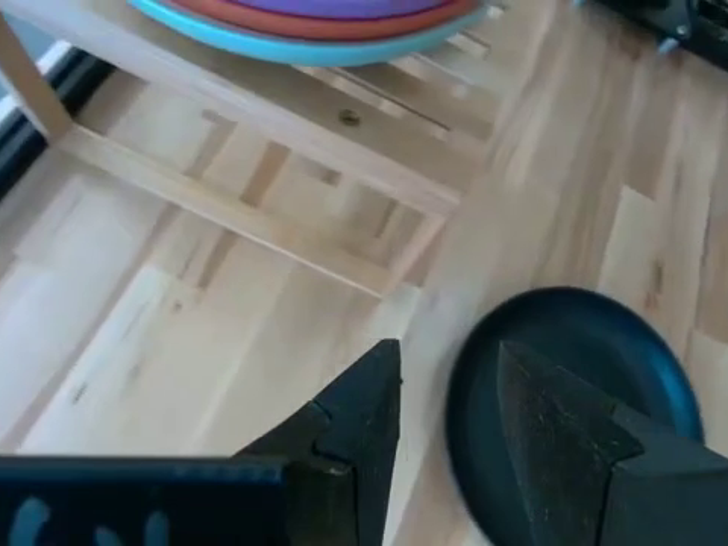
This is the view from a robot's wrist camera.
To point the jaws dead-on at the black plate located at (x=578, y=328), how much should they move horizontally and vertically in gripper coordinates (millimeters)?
The alignment correction needed for the black plate located at (x=578, y=328) in the gripper's frame is 117 millimeters right and 109 millimeters down.
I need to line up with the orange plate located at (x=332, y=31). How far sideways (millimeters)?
In the left-right direction, the orange plate located at (x=332, y=31) is displaced from the claw by 36 millimeters left.
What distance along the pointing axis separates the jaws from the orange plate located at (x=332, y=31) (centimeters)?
Along where the gripper points, the separation between its tips and the orange plate located at (x=332, y=31) is 8.3 centimeters.
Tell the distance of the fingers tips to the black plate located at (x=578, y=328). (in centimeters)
The black plate located at (x=578, y=328) is located 29.1 centimeters from the end effector's fingertips.
